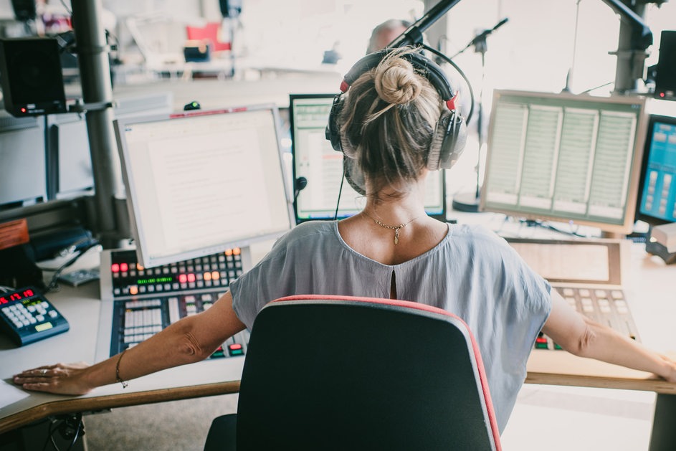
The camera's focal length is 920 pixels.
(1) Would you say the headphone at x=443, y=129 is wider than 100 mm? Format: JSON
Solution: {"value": true}
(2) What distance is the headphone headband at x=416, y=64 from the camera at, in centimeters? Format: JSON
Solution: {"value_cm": 151.5}
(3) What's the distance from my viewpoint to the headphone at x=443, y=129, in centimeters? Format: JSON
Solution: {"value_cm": 151.5}
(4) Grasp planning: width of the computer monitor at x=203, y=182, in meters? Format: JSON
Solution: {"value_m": 0.331}
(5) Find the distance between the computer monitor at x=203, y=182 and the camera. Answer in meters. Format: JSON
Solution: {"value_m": 1.951}
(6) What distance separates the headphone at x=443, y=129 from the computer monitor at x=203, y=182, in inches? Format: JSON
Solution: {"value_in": 25.8}
